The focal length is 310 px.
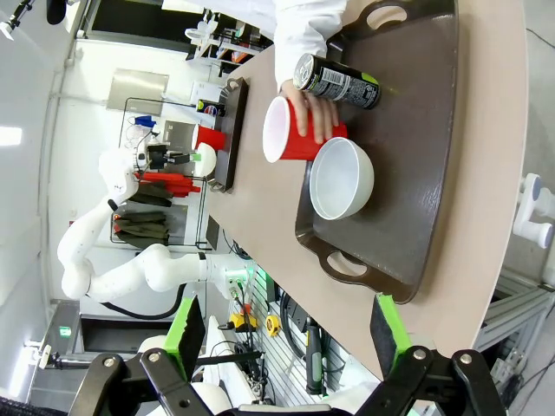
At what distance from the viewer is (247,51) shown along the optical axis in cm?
310.9

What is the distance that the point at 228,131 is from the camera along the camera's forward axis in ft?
3.428

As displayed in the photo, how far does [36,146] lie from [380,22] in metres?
4.414

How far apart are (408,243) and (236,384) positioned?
0.974 metres

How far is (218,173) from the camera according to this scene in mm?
1103

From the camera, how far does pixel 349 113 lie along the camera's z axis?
18.97 inches

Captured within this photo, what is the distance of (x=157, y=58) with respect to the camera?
13.379 feet

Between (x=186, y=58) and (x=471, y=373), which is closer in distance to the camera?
(x=471, y=373)

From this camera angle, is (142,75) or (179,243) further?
(179,243)

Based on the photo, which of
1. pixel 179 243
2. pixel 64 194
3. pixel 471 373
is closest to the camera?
pixel 471 373

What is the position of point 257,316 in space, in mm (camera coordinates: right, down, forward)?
(-87, 371, 1105)

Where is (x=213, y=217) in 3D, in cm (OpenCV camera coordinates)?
(-26.0, 0.8, 118.6)

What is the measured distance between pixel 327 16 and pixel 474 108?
0.280m

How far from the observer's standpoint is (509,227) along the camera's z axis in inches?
9.63

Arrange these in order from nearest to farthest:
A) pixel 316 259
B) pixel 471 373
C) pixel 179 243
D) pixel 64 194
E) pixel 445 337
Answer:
pixel 471 373
pixel 445 337
pixel 316 259
pixel 64 194
pixel 179 243

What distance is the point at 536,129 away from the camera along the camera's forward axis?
771 mm

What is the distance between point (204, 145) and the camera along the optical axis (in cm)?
106.9

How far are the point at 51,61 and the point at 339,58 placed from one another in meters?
4.385

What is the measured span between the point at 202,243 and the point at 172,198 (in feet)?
3.086

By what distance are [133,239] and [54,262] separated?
1.398 meters

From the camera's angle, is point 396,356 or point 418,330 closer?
point 396,356

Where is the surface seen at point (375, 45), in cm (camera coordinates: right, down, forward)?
(14.6, -26.2, 42.4)

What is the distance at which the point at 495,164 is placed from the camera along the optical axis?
0.260 m
